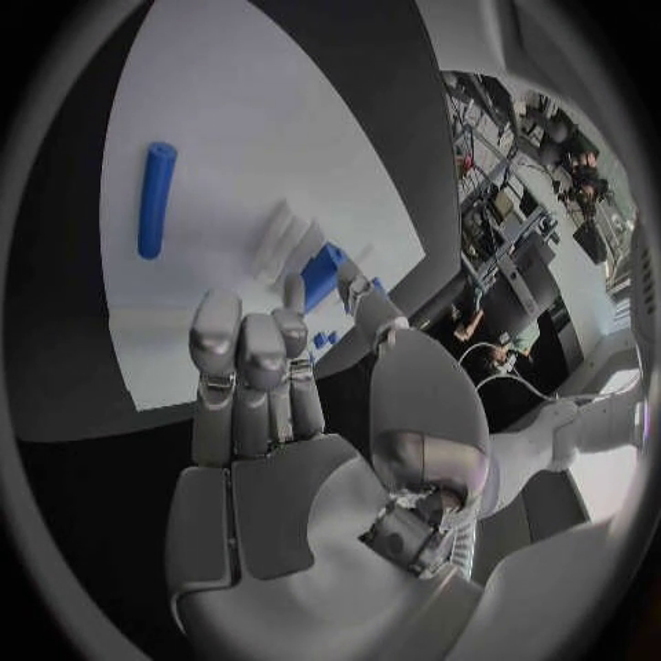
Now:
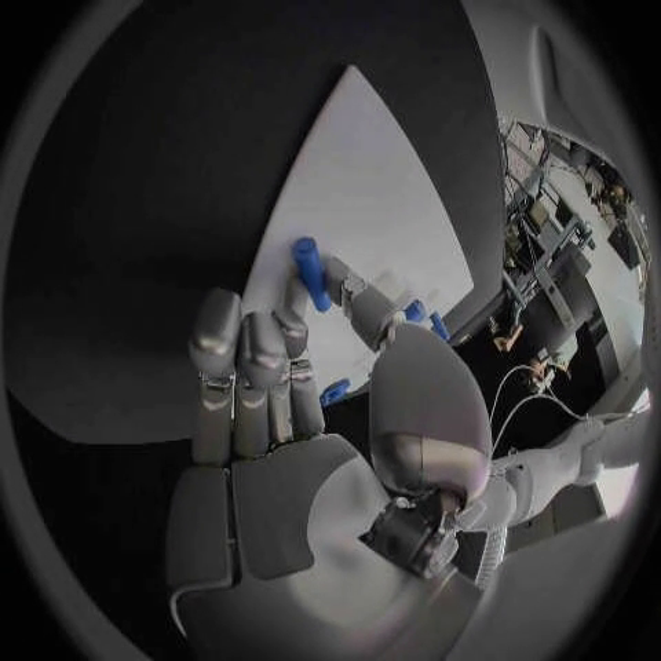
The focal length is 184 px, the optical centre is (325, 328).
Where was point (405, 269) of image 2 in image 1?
[309, 202]
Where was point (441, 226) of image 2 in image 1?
[352, 140]
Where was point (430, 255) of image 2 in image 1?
[345, 185]
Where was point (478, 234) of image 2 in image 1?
[419, 174]
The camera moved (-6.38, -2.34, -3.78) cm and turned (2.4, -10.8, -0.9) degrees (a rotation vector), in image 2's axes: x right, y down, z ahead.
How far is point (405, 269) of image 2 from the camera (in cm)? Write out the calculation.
In image 1: (309, 202)
Lens distortion: too large to triangulate
Depth ≈ 16.3 cm
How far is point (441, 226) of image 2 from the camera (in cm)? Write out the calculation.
In image 1: (352, 140)
Lens distortion: too large to triangulate
Depth ≈ 13.4 cm
